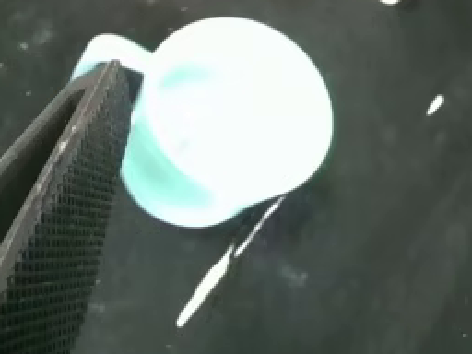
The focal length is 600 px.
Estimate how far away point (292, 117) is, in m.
0.25
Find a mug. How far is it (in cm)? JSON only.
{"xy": [224, 122], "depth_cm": 23.9}
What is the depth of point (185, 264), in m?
0.30
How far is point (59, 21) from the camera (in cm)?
32.0
